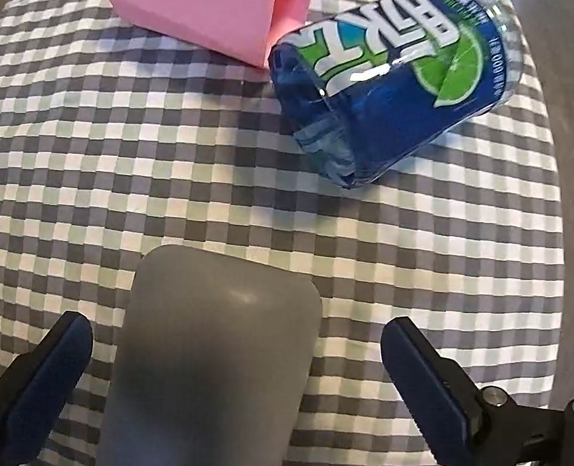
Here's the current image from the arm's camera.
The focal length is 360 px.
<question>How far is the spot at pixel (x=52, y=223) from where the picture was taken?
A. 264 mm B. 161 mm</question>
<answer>B</answer>
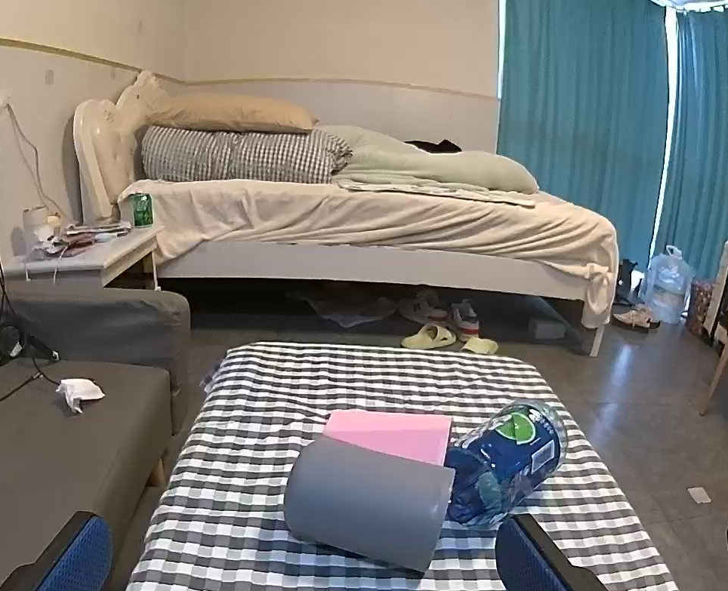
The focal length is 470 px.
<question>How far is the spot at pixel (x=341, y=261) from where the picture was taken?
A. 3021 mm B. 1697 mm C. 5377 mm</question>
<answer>B</answer>
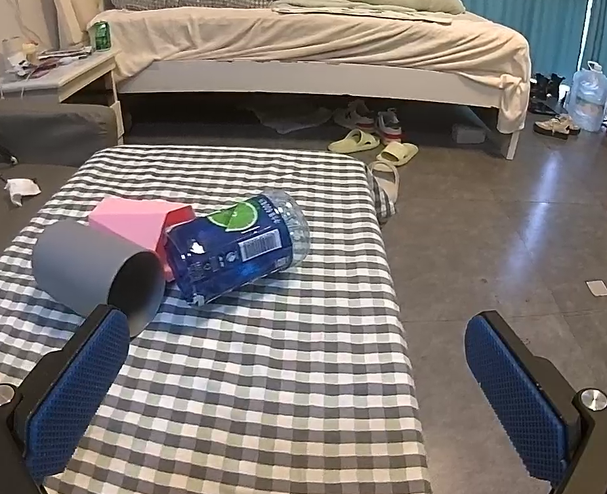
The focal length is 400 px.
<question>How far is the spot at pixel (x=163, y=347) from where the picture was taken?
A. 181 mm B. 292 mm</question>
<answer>B</answer>
